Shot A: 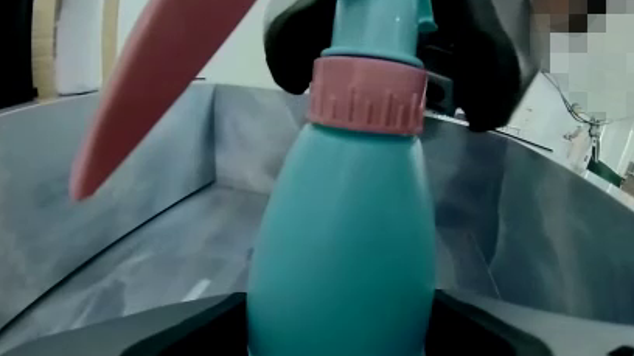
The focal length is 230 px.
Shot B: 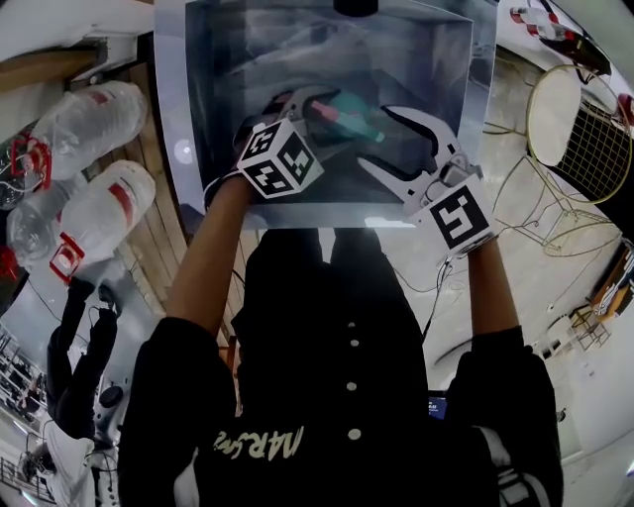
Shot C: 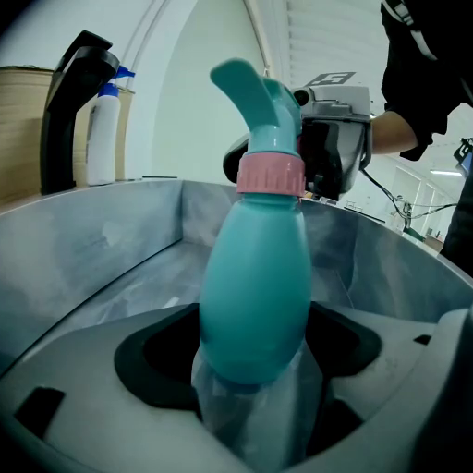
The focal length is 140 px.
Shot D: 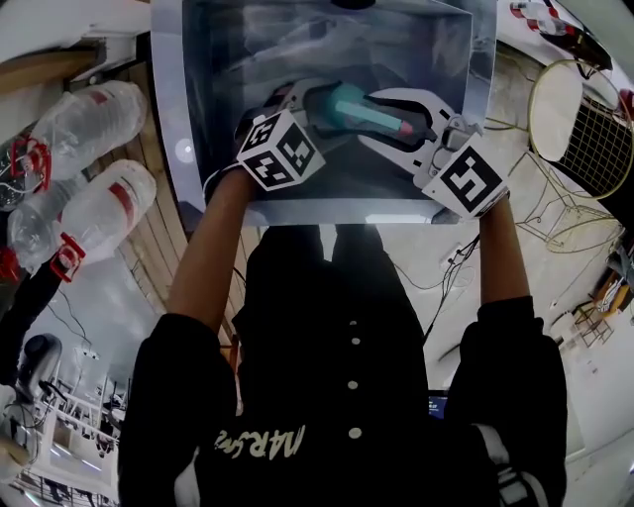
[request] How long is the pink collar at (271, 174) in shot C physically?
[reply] 32 mm.
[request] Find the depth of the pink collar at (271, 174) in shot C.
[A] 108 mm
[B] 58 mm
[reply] [B] 58 mm
